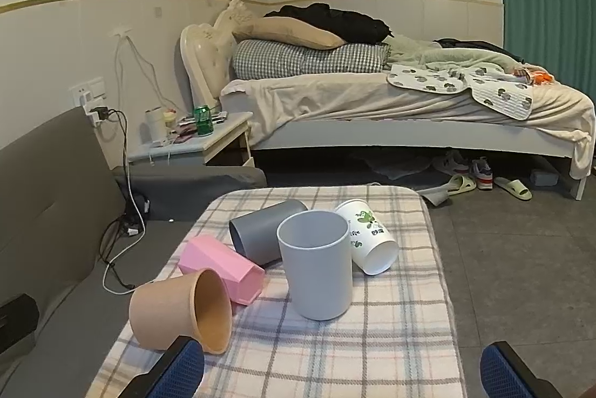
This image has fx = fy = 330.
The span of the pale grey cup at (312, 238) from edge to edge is 2.6 in.
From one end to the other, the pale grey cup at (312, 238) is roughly 4.6 in.
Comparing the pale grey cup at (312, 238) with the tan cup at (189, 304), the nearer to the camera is the tan cup.
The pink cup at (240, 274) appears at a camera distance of 14.2 in.
